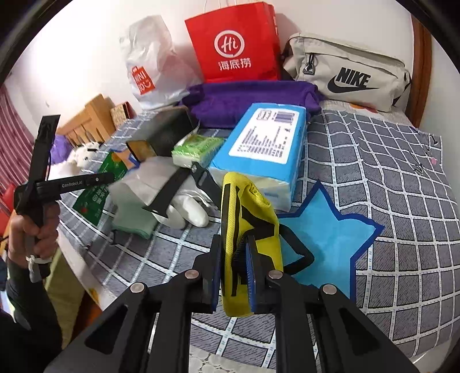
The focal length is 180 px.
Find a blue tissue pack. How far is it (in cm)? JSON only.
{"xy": [267, 149], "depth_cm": 18.4}
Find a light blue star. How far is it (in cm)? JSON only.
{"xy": [330, 238], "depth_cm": 16.2}
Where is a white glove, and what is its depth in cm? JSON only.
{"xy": [187, 209], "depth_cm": 20.2}
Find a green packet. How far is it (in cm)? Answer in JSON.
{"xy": [97, 189], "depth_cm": 22.4}
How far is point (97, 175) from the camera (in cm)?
21.3
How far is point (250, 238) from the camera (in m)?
0.113
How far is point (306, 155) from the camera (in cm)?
24.4
